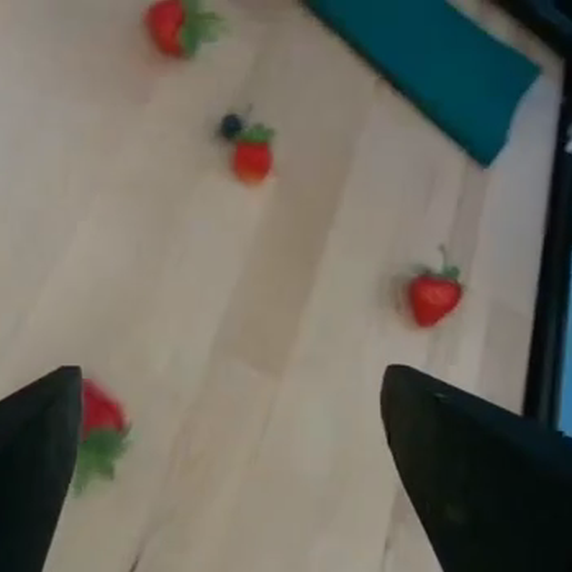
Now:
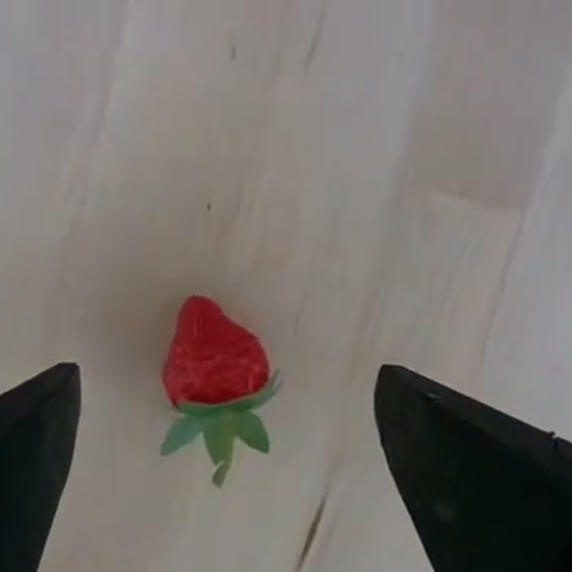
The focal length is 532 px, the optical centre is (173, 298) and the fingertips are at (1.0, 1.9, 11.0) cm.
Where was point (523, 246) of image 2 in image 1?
[278, 402]
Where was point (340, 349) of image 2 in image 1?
[164, 450]
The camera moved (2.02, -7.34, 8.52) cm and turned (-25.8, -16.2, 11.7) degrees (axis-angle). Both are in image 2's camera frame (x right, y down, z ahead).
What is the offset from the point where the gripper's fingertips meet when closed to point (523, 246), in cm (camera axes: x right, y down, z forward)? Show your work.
Match in image 1: (278, 402)
Lens distortion: small
Corrected for the turn = (278, 402) rotated by (25.8, 16.2, -11.7) degrees = (451, 111)
Shift in y = 111 − 246 = -135 px
Pixels from centre = 111 − 298 = -187 px
Depth = (focal length × move down − pixels from centre × move ahead) ÷ shift = (532 × (-7.34) − (-187) × 8.52) ÷ (-135) = (-3904.88 − (-1593.24)) ÷ (-135) = -2311.64 ÷ (-135) = 17.1 cm
Right of the camera ≈ 11.4 cm
Down from the camera ≈ -1.7 cm
Offset = (right, down, depth) − fingertips = (11.4, -1.7, 17.1) − (1.0, 1.9, 11.0) = (10.4, -3.6, 6.1) cm
Between the fingers? no
